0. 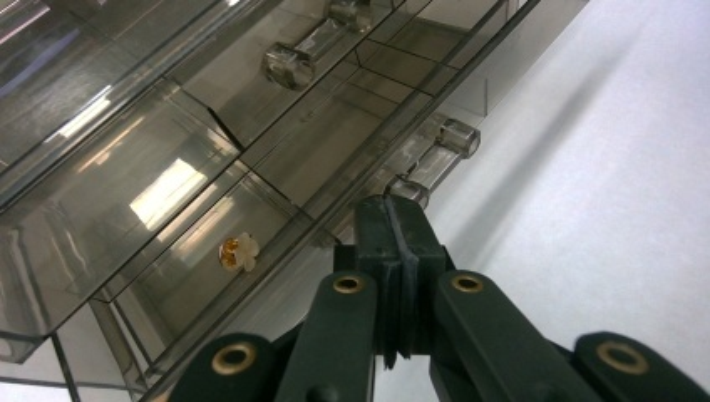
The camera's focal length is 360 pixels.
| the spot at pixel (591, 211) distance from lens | 0.15 m. |
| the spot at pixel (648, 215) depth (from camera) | 0.14 m. |
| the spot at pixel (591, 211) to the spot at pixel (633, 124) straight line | 0.05 m. |
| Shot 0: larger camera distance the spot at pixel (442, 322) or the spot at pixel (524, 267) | The spot at pixel (524, 267). |
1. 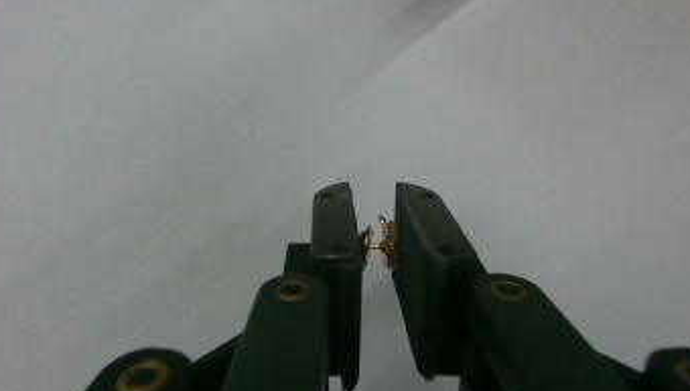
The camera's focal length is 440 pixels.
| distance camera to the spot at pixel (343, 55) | 0.16 m. |
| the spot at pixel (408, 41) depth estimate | 0.16 m. |
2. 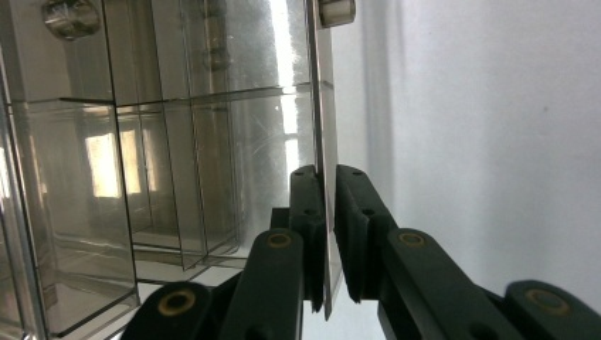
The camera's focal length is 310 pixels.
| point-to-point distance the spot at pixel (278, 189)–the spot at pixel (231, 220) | 0.03 m. |
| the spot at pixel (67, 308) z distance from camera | 0.10 m. |
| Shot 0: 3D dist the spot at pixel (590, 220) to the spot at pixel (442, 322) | 0.11 m. |
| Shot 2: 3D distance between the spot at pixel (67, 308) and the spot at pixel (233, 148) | 0.10 m. |
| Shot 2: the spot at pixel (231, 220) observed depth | 0.18 m. |
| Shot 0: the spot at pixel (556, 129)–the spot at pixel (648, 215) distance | 0.05 m. |
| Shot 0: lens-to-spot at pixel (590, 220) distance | 0.15 m. |
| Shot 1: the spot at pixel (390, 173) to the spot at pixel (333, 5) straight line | 0.07 m. |
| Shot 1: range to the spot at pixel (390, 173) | 0.15 m. |
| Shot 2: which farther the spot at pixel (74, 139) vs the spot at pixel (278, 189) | The spot at pixel (278, 189). |
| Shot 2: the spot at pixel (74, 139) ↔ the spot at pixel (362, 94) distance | 0.12 m. |
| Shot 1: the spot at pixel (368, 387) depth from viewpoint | 0.13 m. |
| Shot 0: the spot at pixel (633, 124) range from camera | 0.16 m. |
